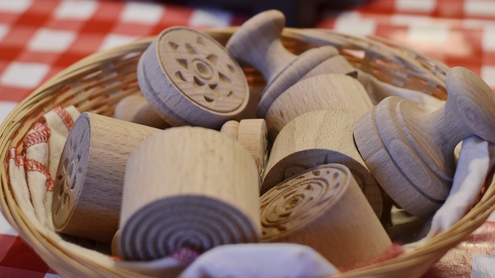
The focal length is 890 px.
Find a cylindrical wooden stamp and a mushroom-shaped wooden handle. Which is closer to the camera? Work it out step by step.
Cylindrical wooden stamp: pixel (188, 194), depth ≈ 32.1 cm
Mushroom-shaped wooden handle: pixel (273, 54), depth ≈ 46.5 cm
Compare the depths: 32.1 < 46.5
Answer: cylindrical wooden stamp
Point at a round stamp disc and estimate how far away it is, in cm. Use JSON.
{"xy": [202, 70], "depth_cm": 44.1}
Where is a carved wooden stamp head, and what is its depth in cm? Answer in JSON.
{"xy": [324, 216], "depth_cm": 35.1}
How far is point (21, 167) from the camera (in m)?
0.406
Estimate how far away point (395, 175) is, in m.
0.380
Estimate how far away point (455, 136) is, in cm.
39.0
